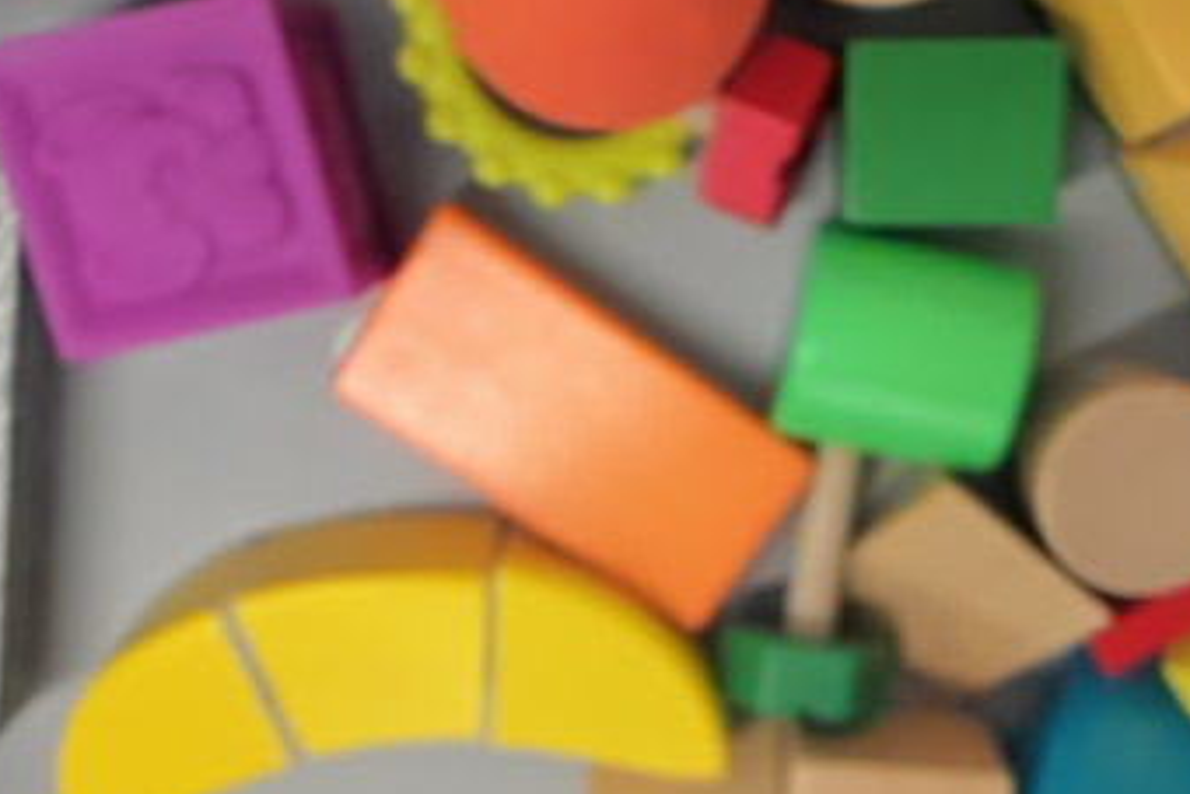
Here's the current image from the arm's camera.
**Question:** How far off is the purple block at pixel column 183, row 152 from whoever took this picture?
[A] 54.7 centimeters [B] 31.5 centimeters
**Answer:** B

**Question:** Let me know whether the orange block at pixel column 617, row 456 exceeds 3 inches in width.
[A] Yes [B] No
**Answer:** B

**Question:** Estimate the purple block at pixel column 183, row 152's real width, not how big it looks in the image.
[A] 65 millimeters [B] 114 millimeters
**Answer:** A

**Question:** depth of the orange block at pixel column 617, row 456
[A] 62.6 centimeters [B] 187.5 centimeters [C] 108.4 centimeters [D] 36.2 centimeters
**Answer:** D

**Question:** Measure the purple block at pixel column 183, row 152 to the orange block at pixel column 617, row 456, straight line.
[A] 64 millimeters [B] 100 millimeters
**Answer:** B

